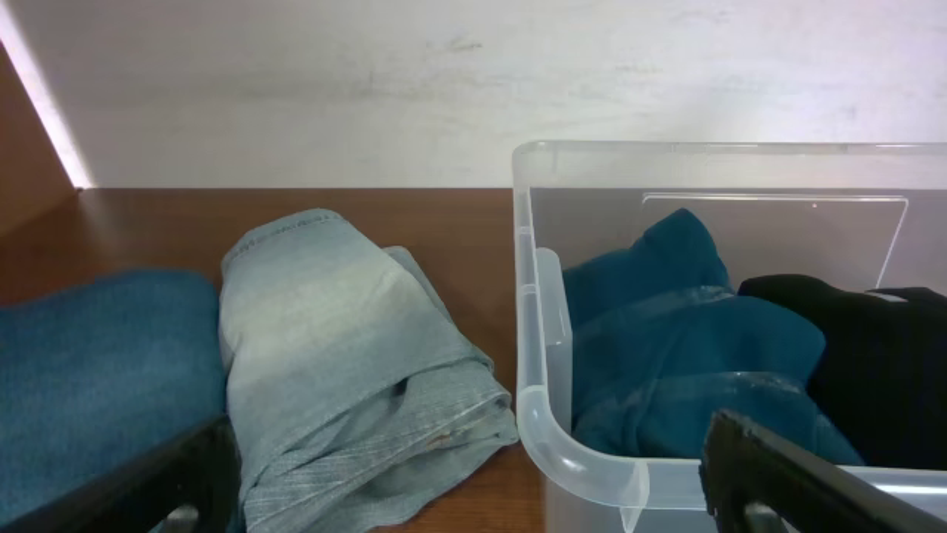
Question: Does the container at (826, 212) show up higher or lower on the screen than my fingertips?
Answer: The container at (826, 212) is higher in the 2D image.

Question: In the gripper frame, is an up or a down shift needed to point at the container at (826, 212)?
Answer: In the tool frame, pointing straight at the container at (826, 212) requires the gripper to move down.

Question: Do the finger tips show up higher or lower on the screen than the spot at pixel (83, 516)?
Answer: The finger tips are higher in the picture.

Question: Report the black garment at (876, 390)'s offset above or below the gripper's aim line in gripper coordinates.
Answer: For the arm to point straight at the black garment at (876, 390), its up/down shift in the gripper's frame is 8.7 cm down.

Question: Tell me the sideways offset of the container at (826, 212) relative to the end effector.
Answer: In the left-right direction, the container is displaced from the claw by 26.3 cm to the right.

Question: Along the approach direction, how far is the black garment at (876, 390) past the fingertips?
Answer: Along where the gripper points, the separation between its tips and the black garment is 11.6 cm.

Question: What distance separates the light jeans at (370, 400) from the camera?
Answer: The camera's distance to the light jeans at (370, 400) comes out to 26.0 cm.

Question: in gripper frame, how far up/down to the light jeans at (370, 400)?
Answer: The TCP, moving up or down in the gripper's own frame to center on the light jeans at (370, 400), needs to go 10.7 cm down.

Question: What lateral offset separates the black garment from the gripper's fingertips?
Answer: The TCP must translate sideways to align with the black garment, by 20.1 cm to the right.

